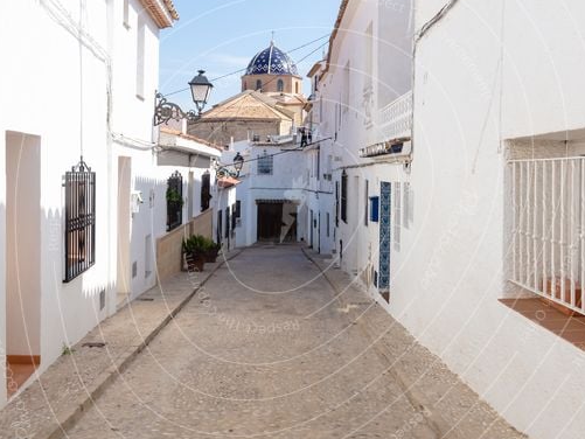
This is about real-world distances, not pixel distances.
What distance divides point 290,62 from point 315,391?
50.3 metres

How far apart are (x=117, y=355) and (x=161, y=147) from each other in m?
6.63

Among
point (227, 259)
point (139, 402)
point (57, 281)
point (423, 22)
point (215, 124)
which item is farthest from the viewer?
point (215, 124)

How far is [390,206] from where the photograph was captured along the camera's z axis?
11819mm

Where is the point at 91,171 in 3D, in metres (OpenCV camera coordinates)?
(-2.62, -0.63, 9.17)

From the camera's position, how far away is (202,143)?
1868cm

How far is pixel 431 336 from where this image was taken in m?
8.41

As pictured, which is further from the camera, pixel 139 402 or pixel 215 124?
pixel 215 124

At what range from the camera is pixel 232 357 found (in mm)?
8351

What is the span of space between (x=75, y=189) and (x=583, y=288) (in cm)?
577

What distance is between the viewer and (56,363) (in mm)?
7520

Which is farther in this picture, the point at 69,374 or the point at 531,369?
the point at 69,374

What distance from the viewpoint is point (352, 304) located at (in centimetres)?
1265

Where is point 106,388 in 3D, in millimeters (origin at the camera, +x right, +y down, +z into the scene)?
(-1824, 1657, 6841)

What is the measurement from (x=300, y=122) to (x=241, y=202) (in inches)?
548

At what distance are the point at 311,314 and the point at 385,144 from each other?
303 cm

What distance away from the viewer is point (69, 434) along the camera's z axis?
5.49m

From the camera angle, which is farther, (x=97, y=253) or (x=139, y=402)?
(x=97, y=253)

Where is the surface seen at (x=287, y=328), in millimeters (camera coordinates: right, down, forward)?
(-69, 1601, 10237)

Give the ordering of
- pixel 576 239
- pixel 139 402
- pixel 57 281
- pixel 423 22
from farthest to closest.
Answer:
pixel 423 22 > pixel 57 281 > pixel 139 402 > pixel 576 239

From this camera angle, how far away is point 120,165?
37.3 ft

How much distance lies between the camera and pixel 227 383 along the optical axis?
7.17 m

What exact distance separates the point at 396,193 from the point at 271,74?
146ft
